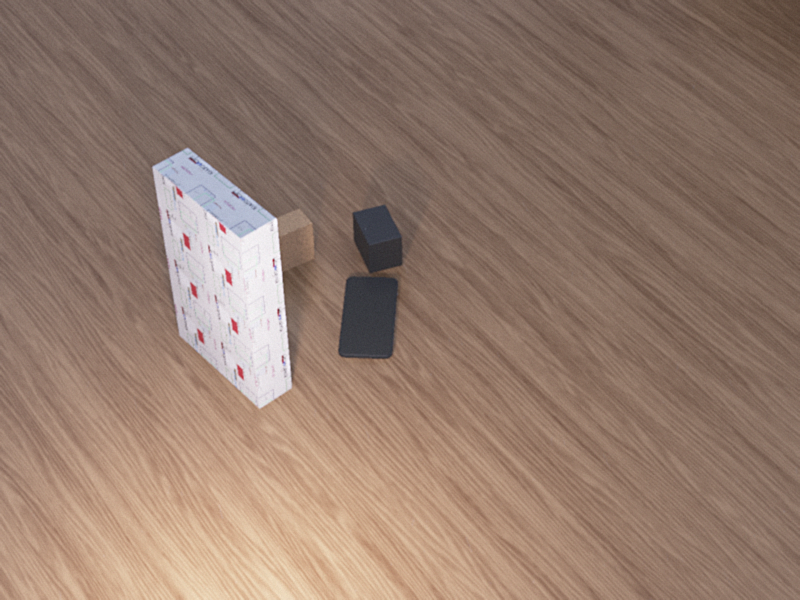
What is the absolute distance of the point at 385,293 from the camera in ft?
7.42

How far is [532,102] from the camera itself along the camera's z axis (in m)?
2.59

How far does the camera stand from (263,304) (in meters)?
2.00

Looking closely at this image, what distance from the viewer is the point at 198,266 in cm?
203.8

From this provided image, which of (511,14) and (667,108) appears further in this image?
(511,14)

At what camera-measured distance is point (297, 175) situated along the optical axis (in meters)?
2.46

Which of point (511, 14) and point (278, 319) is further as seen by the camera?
point (511, 14)

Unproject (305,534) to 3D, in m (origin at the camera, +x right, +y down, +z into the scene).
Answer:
(-0.120, 0.299, 1.971)

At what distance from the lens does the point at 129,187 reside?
244.7 centimetres

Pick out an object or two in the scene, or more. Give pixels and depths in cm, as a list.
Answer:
- phone (368, 317): 222.9 cm

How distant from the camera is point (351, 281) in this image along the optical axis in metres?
2.28

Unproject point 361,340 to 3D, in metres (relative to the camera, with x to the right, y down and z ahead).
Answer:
(-0.055, 0.058, 2.197)

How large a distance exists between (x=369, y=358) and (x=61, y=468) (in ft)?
1.47

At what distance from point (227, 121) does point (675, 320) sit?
826mm

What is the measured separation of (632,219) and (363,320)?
18.35 inches

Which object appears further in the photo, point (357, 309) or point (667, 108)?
point (667, 108)

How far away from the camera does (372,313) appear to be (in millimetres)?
2234

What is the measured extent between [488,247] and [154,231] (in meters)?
0.51
